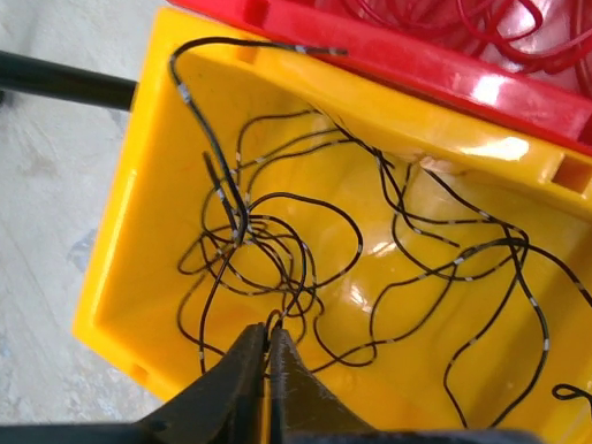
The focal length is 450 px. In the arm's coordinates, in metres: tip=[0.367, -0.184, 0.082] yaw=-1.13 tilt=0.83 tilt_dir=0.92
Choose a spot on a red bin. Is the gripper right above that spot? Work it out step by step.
Red bin: pixel (423, 73)
Spot straight below the gripper: (333, 299)
Error right in the image ≈ 0.049 m
Error up in the image ≈ 0.074 m
Image right, in the arm's axes = (cos(yaw), sin(yaw)) = (cos(-1.13), sin(-1.13)) = (0.427, -0.904)
Image up, in the arm's axes = (-sin(yaw), cos(yaw)) = (0.904, 0.427)
Move = error right * image right + error up * image up = 0.049 * (0.427, -0.904) + 0.074 * (0.904, 0.427) = (0.088, -0.013) m
New position = tip + move = (0.367, -0.184) + (0.088, -0.013) = (0.455, -0.197) m
Distance to move = sqrt(0.088^2 + (-0.013)^2) = 0.089 m
Lined up (within 0.02 m)? 0.089 >= 0.02, so no
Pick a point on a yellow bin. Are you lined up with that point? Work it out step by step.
Yellow bin: pixel (118, 257)
Spot straight below the gripper: (333, 299)
Error right in the image ≈ -0.052 m
Error up in the image ≈ 0.023 m
Image right, in the arm's axes = (cos(yaw), sin(yaw)) = (cos(-1.13), sin(-1.13)) = (0.427, -0.904)
Image up, in the arm's axes = (-sin(yaw), cos(yaw)) = (0.904, 0.427)
Move = error right * image right + error up * image up = -0.052 * (0.427, -0.904) + 0.023 * (0.904, 0.427) = (-0.001, 0.057) m
New position = tip + move = (0.367, -0.184) + (-0.001, 0.057) = (0.366, -0.127) m
Distance to move = sqrt((-0.001)^2 + 0.057^2) = 0.057 m
Lined up (within 0.02 m)? 0.057 >= 0.02, so no
